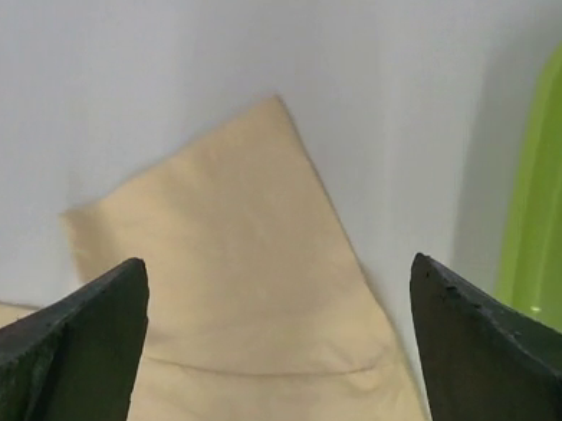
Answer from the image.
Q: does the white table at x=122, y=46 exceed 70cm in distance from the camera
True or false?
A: False.
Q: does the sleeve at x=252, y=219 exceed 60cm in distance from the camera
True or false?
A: False.
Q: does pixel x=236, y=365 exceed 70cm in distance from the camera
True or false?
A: False.
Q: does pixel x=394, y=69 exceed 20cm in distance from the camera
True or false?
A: True.
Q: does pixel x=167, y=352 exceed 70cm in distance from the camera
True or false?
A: False.
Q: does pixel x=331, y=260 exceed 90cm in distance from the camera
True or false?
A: False.
